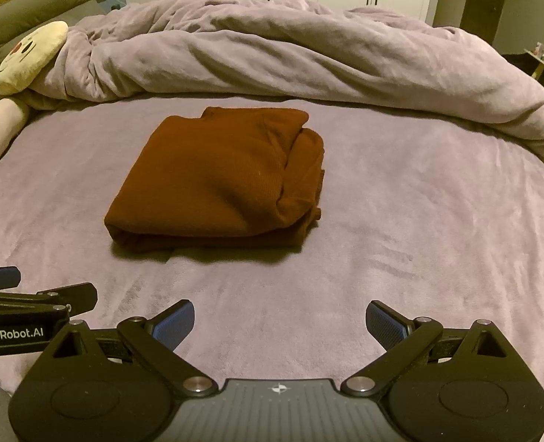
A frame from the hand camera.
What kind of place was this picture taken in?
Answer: On top of a bed
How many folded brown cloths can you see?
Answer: Just one
Depth reading at the bed seen at (424, 217) in centimeters? Digits only.
Answer: 30.4
If I'm looking through this camera, how far away is the point at (373, 27) in centimeters? Digits only.
Answer: 40.5
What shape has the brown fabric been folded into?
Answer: It is folded into a rough rectangle with soft, rounded corners.
Tell me the distance from the viewpoint to the point at (162, 16). Answer in centimeters. Digits only.
Answer: 64.0
